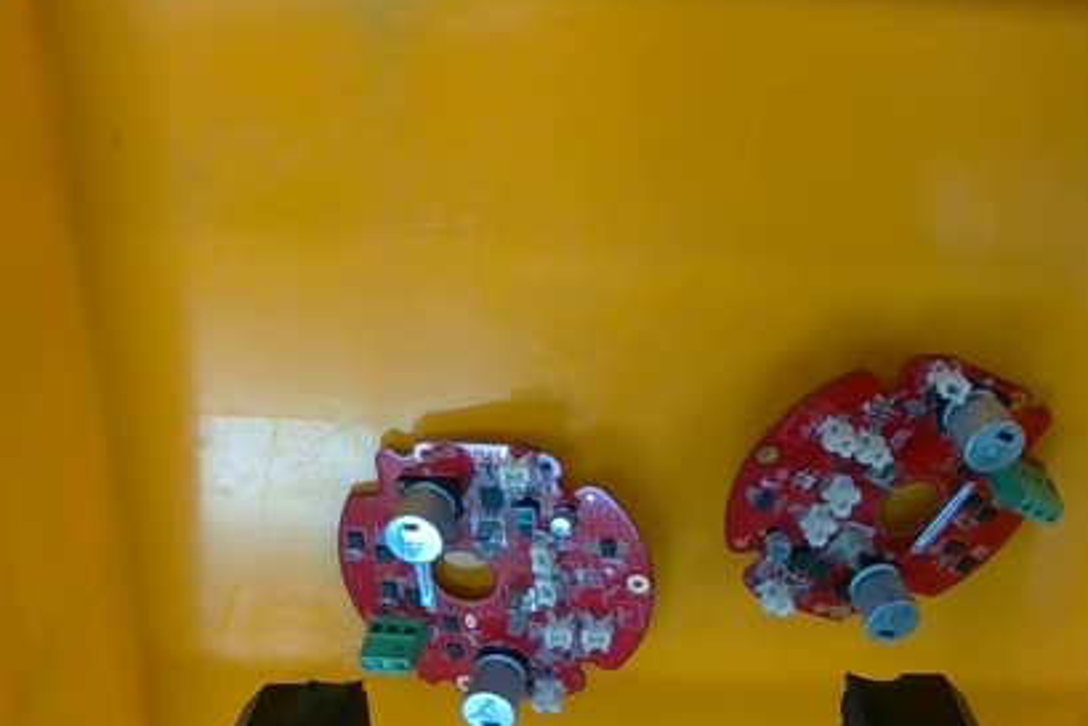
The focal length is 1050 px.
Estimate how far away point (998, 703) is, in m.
0.333
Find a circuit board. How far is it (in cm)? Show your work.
Location: (440, 559)
Edge pixels: (342, 533), (650, 606)
Apparent size = sqrt((650 - 342)**2 + (606 - 533)**2) = 317 px
Actual size ~ 8.9 cm
Distance from the camera = focal length * actual size / apparent size = 1050 * 8.9 / 317 = 29.5 cm
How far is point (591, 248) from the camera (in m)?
0.265
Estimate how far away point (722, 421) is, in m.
0.286
